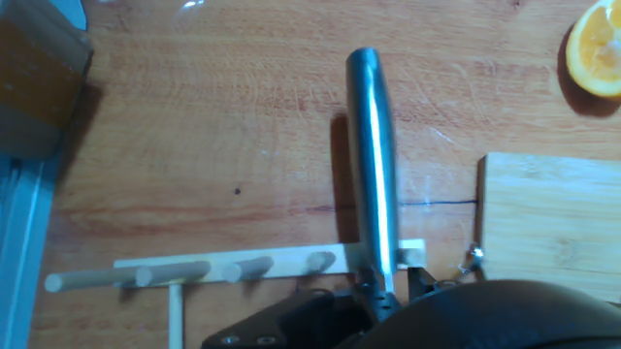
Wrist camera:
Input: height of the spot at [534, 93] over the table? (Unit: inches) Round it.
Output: 0 inches
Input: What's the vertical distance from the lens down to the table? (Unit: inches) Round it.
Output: 13 inches
